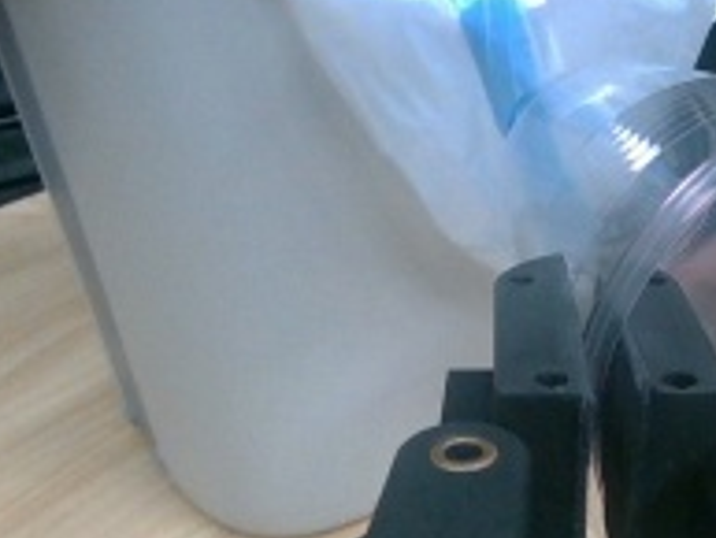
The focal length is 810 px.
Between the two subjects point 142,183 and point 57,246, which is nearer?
point 142,183

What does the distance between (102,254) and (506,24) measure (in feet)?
0.485

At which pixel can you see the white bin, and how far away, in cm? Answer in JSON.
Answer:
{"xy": [202, 228], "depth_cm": 23.3}

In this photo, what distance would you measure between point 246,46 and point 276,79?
1.1cm

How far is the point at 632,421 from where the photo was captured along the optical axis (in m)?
0.079

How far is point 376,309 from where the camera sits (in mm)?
262

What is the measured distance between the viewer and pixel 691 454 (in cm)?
7.6

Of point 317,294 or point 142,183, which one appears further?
point 317,294

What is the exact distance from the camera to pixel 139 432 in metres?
0.381

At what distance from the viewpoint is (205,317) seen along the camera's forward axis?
0.838 ft

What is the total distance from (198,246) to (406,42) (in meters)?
0.091

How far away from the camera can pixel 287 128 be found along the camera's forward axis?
0.209 meters

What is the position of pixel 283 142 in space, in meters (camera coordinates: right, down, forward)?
(-0.018, -0.032, 0.212)

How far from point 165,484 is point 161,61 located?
21.5 centimetres

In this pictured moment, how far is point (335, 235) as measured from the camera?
0.237 metres

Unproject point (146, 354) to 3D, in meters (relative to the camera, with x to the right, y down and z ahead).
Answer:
(-0.068, 0.029, 0.284)

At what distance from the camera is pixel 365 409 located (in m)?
0.292

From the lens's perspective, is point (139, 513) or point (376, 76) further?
point (139, 513)
